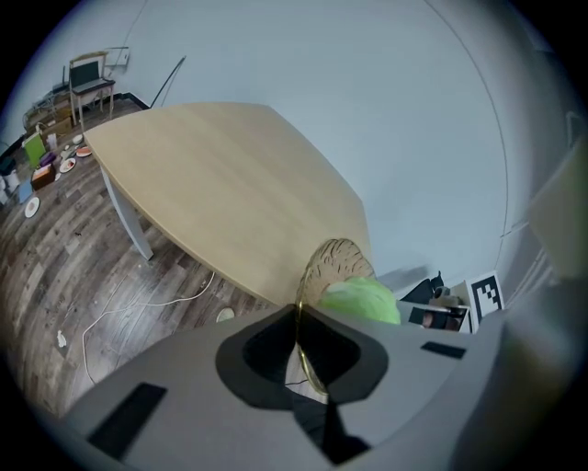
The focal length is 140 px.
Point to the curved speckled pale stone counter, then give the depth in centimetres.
I can't spot any curved speckled pale stone counter.
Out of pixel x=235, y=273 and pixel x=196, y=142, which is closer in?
Pixel x=235, y=273.
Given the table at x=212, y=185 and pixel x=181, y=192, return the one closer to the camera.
Pixel x=181, y=192.
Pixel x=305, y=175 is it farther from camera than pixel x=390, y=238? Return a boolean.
False
